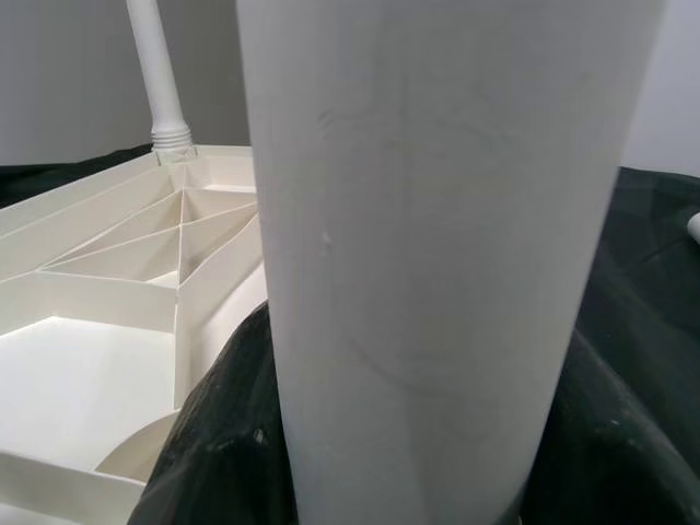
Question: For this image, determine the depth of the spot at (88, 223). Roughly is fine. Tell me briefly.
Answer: 374mm, roughly.

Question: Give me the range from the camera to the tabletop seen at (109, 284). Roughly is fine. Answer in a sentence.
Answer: The depth is 265mm.

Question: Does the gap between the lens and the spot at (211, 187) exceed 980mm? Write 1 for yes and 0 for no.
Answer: 0

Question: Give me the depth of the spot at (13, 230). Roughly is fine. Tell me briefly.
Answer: 343mm from the camera.

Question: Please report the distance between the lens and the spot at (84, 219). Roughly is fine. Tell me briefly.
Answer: Depth: 375mm.

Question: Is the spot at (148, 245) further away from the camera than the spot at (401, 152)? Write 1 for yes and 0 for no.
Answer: 1

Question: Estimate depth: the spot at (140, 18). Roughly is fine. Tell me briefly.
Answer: 463mm or so.

